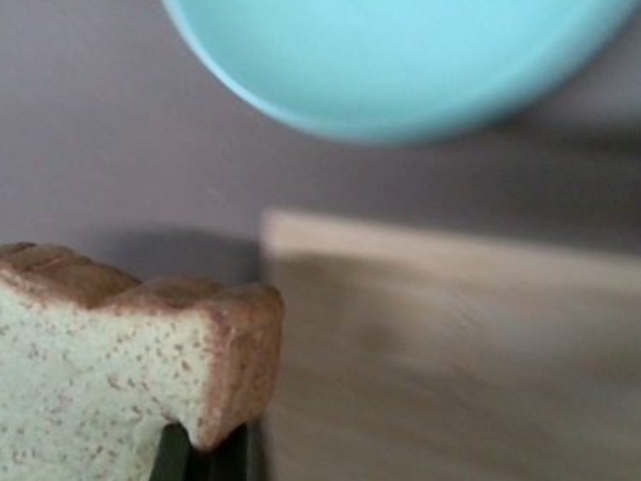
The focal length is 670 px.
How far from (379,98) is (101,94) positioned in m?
0.140

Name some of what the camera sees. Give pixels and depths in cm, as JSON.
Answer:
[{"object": "slice", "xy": [82, 384], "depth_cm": 15.7}]

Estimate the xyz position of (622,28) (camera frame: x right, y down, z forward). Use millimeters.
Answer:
(81, -57, 186)

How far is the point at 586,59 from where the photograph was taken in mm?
192

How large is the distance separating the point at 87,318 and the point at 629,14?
160mm

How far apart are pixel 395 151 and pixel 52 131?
16.0 cm

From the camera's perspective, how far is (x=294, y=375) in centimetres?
24.5

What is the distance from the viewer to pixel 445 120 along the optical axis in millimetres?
165

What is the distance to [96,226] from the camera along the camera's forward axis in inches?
11.33

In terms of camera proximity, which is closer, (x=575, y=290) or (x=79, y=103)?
(x=575, y=290)

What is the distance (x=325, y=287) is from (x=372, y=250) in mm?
22

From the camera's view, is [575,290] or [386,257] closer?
[575,290]

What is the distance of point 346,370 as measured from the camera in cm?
23.5

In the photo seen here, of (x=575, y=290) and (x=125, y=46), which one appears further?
(x=125, y=46)

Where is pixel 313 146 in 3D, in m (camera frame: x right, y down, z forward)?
(-0.003, -0.033, 0.234)

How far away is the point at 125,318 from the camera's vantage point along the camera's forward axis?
0.148 metres

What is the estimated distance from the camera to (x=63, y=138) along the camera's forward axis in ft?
0.939

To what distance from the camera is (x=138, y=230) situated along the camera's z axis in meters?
0.277
